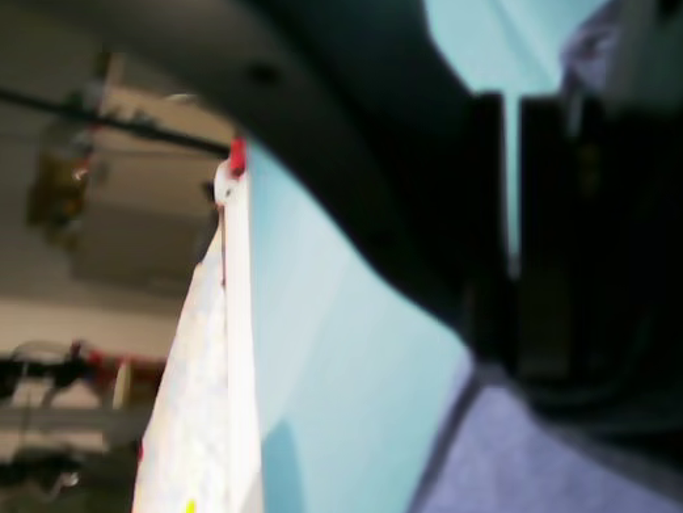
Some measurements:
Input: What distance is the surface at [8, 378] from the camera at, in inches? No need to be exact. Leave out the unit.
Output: 75
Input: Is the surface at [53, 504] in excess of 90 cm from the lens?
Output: Yes
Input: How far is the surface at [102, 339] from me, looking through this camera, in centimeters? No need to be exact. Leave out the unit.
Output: 417
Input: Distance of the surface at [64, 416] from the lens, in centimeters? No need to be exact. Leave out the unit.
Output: 189
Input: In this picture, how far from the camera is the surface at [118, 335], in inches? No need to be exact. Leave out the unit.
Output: 165
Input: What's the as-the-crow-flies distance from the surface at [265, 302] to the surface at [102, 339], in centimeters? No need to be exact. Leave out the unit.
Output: 355
